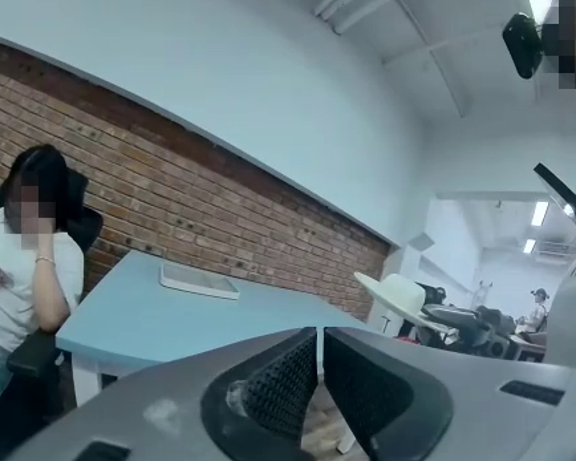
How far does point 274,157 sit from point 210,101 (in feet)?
1.50

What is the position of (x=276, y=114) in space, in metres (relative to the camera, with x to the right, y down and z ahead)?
(-0.080, -0.685, 1.099)

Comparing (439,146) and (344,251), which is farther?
(439,146)

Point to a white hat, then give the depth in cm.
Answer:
(398,291), 24.7 cm

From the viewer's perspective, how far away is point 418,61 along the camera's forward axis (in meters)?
1.34

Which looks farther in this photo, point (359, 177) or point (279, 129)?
point (359, 177)

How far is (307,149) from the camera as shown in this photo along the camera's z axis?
123.5cm

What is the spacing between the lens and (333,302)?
5.494ft

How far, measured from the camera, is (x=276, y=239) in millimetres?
1347

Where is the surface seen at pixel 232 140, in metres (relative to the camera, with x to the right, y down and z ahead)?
(-0.297, -0.473, 1.001)

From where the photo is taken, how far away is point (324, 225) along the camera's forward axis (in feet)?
5.08

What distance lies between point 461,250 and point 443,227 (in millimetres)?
1419

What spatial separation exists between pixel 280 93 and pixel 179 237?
3.336 feet

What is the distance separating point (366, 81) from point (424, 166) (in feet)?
3.97

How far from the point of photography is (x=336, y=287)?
1.68 meters

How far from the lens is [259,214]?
4.166 feet

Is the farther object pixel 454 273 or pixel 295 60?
pixel 454 273

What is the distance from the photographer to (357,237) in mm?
1757
